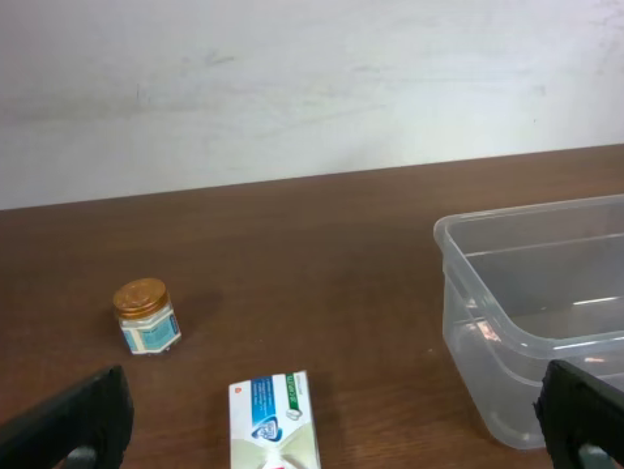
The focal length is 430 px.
To line the gripper up with the box @ x=273, y=423, it should move 38 millimetres to the left and 133 millimetres down.
The horizontal offset in the image from the tool tip to the gold-lidded jar is 143 millimetres to the left.
In the gripper's forward direction, the gap from the tips to the box @ x=273, y=423 measures 101 millimetres.
